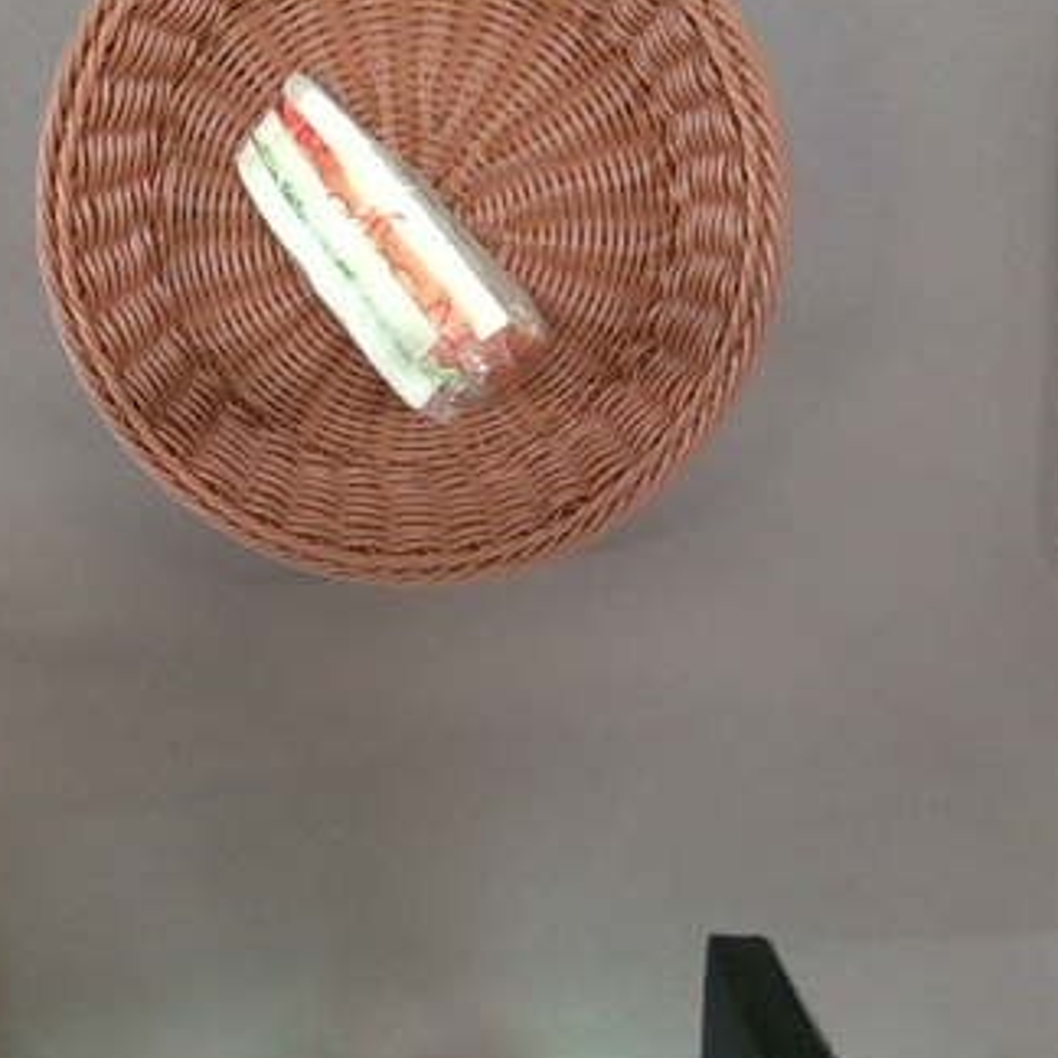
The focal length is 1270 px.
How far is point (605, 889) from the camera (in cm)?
66.9
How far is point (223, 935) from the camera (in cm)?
67.8
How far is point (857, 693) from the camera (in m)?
0.628
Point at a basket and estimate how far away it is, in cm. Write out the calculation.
Location: (654, 370)
Opposite edges: (37, 199), (785, 199)
Apparent span = 785 - 37 = 748 px
True span ≈ 28.9 cm
Distance = focal length · true span / apparent span = 1270 · 28.9 / 748 = 49.1 cm
